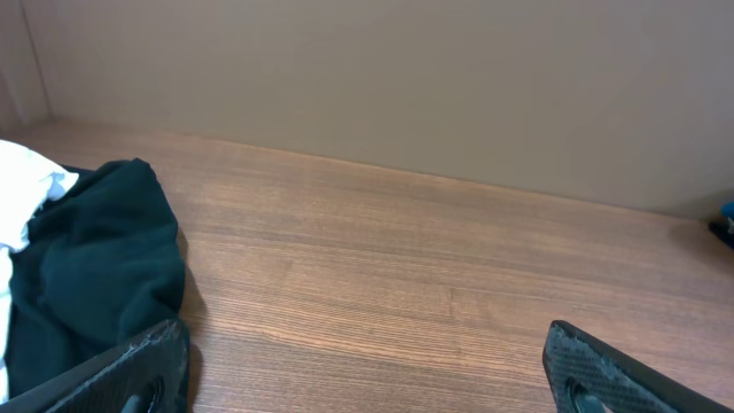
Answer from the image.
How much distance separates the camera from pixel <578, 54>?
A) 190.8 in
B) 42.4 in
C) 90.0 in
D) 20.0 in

D

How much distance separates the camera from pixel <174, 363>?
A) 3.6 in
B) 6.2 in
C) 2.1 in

A

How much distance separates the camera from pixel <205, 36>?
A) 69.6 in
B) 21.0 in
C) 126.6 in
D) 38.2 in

B

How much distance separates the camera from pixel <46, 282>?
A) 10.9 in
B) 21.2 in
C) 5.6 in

A

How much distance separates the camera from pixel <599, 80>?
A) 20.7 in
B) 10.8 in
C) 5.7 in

A

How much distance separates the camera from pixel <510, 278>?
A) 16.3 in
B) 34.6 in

A

